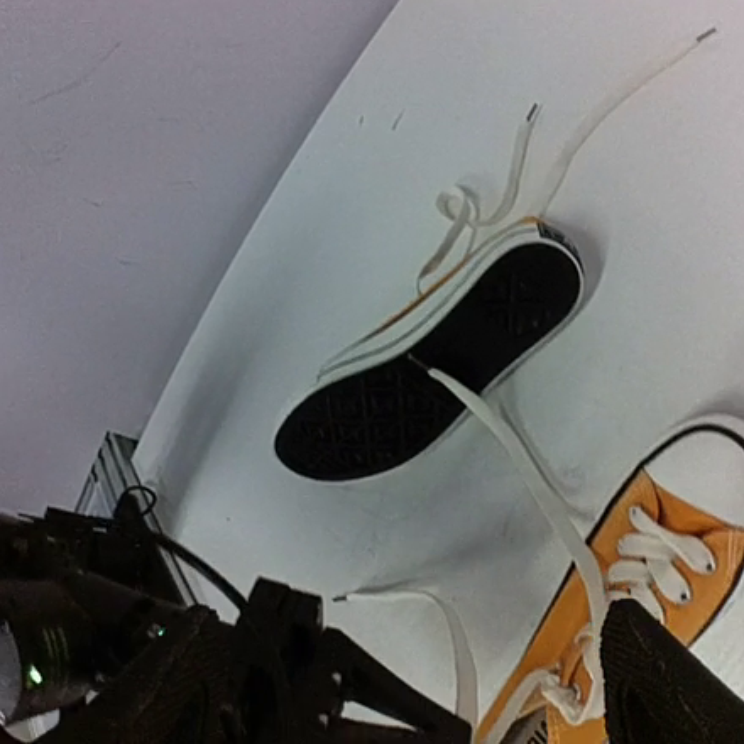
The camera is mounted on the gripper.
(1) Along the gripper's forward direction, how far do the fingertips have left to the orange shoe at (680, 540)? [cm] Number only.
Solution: 10.6
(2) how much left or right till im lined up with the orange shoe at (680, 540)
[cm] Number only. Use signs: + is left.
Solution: -11.7
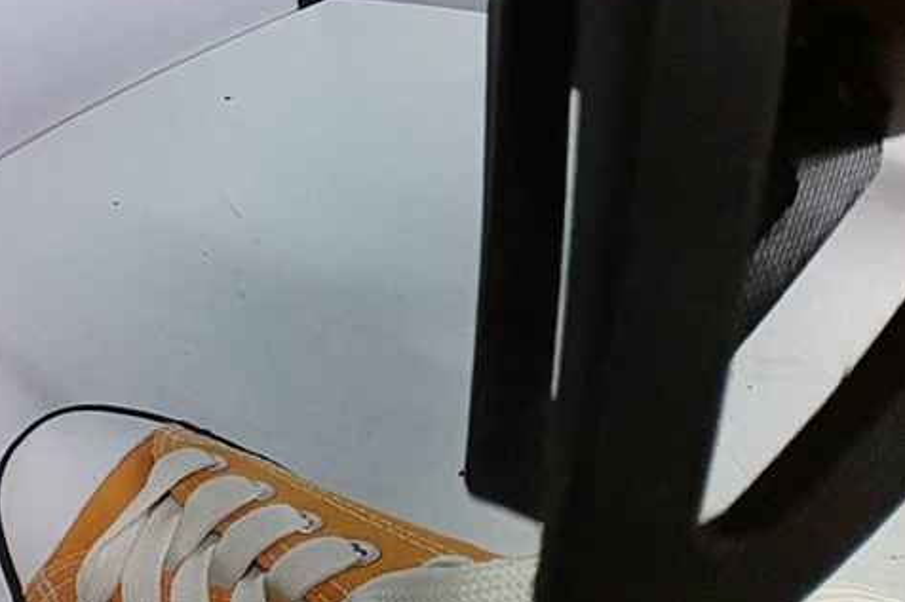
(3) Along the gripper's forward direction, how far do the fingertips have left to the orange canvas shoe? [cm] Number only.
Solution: 1.3
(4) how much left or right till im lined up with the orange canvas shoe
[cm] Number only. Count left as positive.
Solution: +4.6
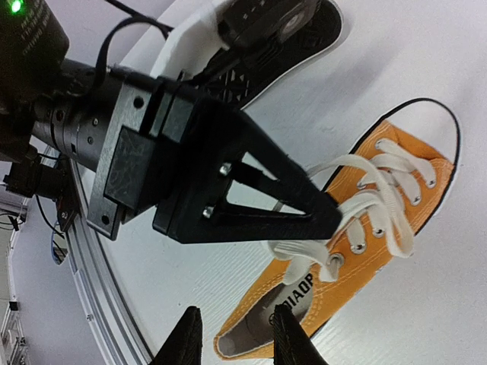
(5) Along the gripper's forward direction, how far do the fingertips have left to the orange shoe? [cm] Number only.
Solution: 6.8
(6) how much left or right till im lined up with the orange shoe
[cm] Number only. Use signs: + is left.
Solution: -9.3
